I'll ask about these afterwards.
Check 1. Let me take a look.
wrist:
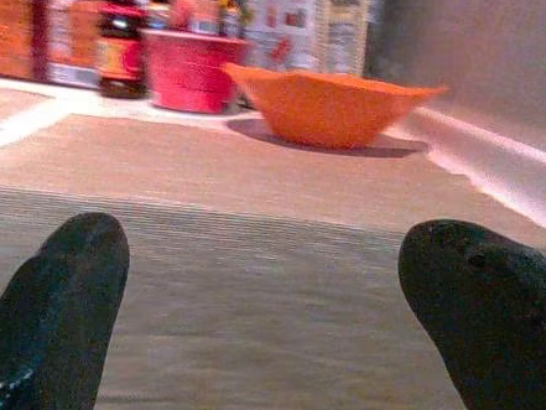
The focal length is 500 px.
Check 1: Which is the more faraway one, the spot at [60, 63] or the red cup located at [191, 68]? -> the spot at [60, 63]
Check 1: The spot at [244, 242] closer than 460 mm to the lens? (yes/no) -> yes
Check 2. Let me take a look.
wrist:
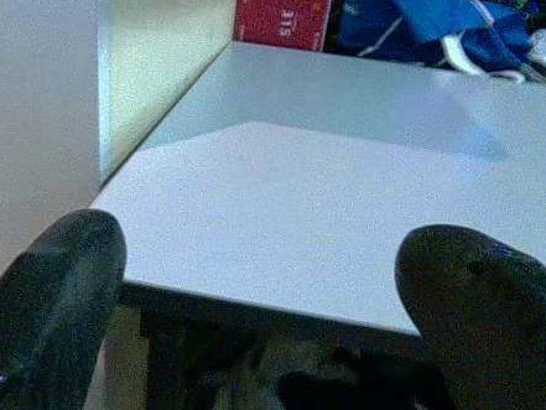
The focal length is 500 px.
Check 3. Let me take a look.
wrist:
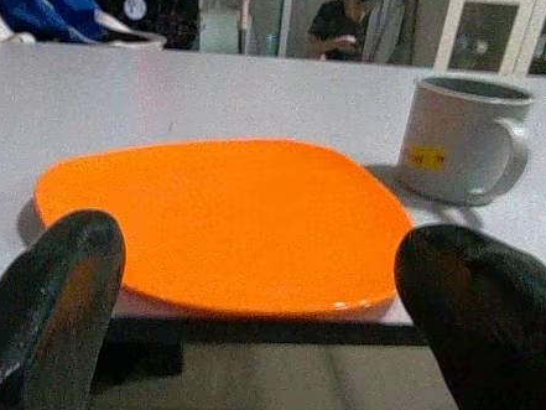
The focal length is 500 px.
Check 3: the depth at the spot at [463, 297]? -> 81 mm
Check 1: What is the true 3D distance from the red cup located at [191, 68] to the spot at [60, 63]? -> 223 mm
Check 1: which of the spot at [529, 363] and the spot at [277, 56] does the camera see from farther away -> the spot at [277, 56]
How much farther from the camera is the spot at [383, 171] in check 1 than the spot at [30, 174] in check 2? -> 55 mm
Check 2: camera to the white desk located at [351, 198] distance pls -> 346 mm
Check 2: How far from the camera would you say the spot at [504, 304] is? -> 76 mm
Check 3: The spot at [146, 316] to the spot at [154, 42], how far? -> 779 mm
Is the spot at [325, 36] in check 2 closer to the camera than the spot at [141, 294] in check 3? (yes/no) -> no
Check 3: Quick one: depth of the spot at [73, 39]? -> 910 mm
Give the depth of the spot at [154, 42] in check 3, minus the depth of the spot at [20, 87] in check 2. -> 595 mm
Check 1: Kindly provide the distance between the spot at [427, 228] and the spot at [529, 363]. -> 33 mm
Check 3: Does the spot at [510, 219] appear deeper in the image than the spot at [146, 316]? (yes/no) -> yes
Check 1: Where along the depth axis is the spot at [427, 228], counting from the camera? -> 98 mm
